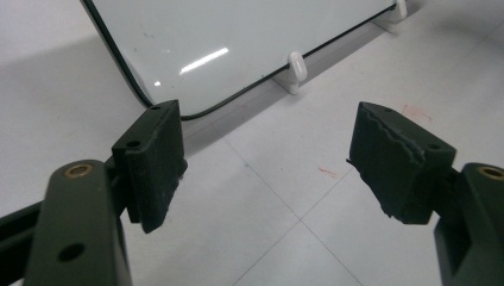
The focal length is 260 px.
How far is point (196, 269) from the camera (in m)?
0.14
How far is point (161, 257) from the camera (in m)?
0.14
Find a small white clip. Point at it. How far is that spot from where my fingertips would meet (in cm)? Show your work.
Where the fingertips would meet: at (263, 131), depth: about 10.8 cm
Small white clip: at (291, 76), depth: about 20.6 cm
Ahead = object depth - fingertip depth = 20.6 - 10.8 = 9.8 cm
Right of the fingertips: about 2.7 cm
Down from the fingertips: about -4.8 cm
Straight-line distance = sqrt(ahead^2 + right^2 + down^2) = sqrt(9.8^2 + 2.7^2 + (-4.8)^2) = 11.2 cm
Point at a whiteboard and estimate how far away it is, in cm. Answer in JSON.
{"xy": [200, 48], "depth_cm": 15.6}
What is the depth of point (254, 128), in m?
0.20
